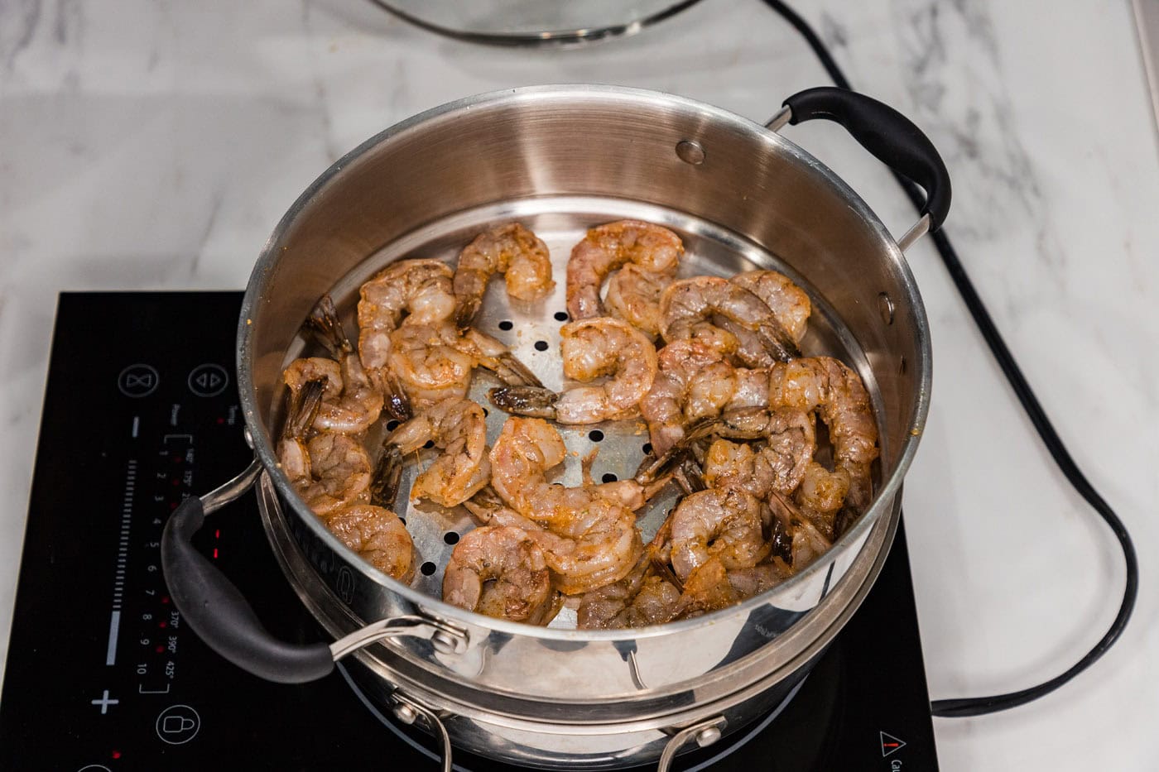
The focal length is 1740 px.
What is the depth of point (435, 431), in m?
0.73
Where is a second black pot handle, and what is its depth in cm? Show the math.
Pixel: (238, 613)
Endpoints: (161, 555), (463, 650)
Size in the image = √((463 − 161)² + (650 − 555)²) = 317 px
True size ≈ 10.9 cm
Distance = focal length × true size ÷ size in the image = 1740 × 10.9 ÷ 317 = 59.8 cm
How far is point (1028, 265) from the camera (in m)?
0.87
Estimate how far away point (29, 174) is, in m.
0.87
